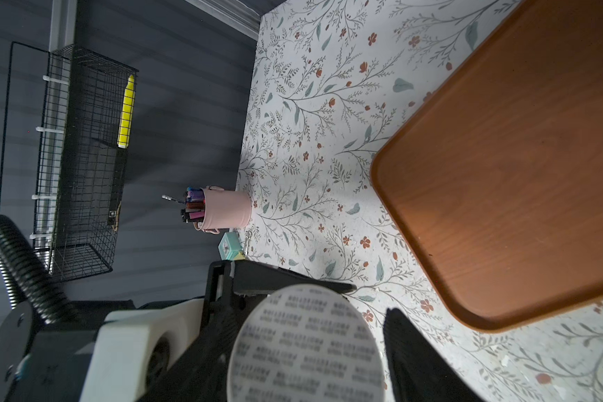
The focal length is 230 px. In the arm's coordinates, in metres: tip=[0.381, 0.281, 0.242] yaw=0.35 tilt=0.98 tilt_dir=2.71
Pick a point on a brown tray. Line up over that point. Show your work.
Brown tray: pixel (514, 177)
Spot straight below the gripper: (469, 267)
Gap right in the image ≈ 0.046 m
Gap up in the image ≈ 0.082 m
Image right, in the arm's axes = (cos(yaw), sin(yaw)) = (cos(0.35), sin(0.35)) = (0.939, 0.343)
Image up, in the arm's axes = (-sin(yaw), cos(yaw)) = (-0.343, 0.939)
Move = gap right × image right + gap up × image up = 0.046 × (0.939, 0.343) + 0.082 × (-0.343, 0.939) = (0.015, 0.093) m
New position = tip + move = (0.381, 0.281) + (0.015, 0.093) = (0.396, 0.374) m
Distance to move = √(0.015² + 0.093²) = 0.094 m
Already lined up (within 0.02 m)? 0.094 ≥ 0.02, so no
